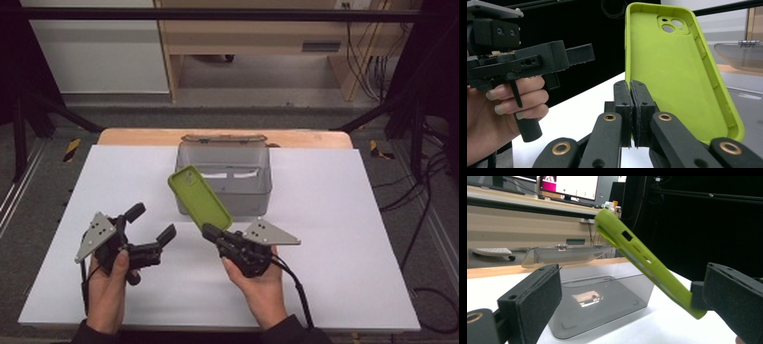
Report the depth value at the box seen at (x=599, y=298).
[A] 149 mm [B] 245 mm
[B]

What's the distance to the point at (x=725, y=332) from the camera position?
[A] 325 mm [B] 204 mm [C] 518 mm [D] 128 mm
[A]

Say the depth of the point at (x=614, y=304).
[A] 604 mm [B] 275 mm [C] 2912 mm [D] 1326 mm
[B]

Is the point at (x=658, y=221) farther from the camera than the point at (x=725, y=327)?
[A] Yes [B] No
[A]

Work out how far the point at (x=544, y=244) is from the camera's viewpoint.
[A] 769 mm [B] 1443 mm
[B]

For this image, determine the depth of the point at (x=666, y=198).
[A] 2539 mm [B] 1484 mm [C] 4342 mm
[B]

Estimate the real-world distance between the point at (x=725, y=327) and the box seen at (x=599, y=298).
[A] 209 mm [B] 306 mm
[B]

